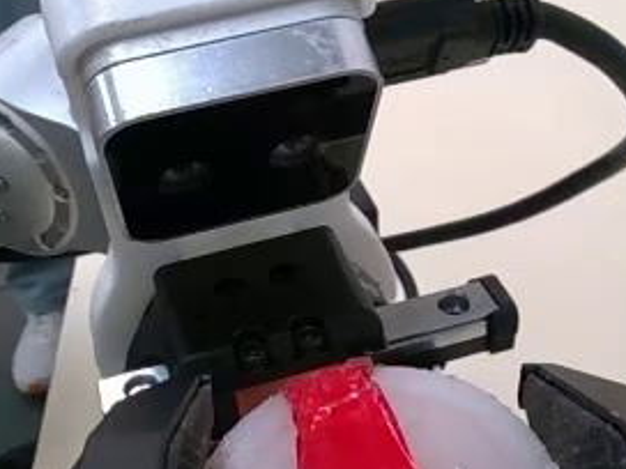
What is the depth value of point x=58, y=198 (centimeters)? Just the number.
25.2
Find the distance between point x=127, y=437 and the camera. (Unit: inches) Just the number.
3.1
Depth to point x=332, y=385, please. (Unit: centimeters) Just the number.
9.5
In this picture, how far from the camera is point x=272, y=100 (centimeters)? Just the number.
12.0
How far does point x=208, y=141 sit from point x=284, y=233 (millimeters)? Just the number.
41
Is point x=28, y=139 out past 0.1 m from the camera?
yes
